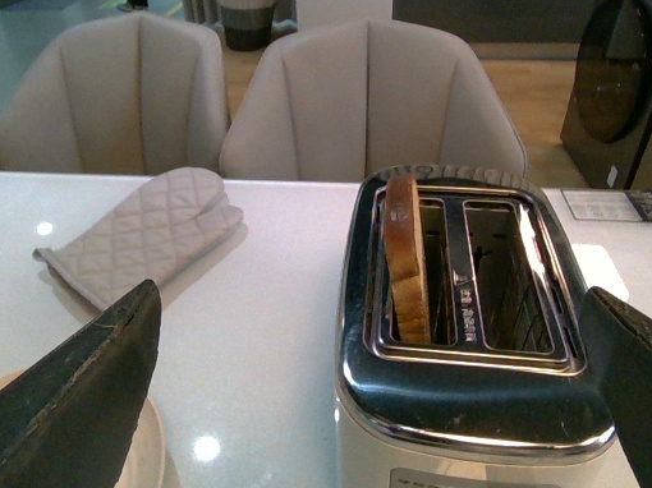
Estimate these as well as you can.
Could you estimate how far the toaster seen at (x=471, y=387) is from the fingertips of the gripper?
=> roughly 7.4 in
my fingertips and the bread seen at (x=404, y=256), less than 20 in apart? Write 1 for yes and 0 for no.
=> 1
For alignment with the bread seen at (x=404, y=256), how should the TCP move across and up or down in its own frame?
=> right by 1.5 in, down by 4.6 in
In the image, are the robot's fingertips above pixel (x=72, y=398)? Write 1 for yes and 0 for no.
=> 1
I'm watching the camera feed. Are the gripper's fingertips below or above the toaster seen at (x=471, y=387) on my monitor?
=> above
